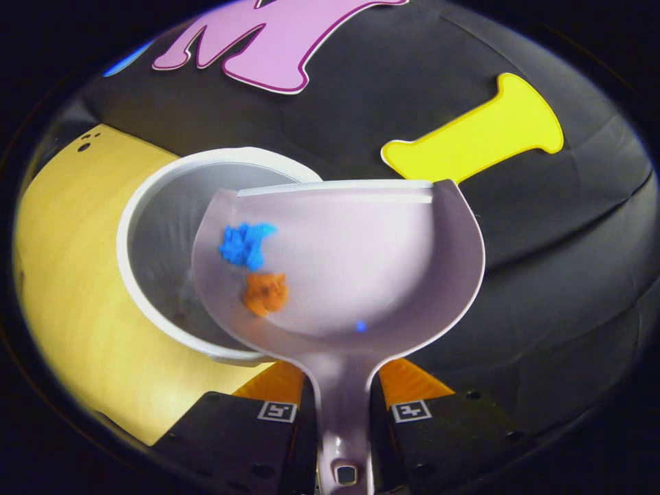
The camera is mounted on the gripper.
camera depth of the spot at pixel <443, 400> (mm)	58
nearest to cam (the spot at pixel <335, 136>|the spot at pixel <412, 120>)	spot at pixel <412, 120>
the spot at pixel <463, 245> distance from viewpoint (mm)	134
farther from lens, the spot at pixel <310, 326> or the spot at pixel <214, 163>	spot at pixel <214, 163>
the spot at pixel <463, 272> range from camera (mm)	126
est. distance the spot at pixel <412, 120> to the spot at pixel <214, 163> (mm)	250
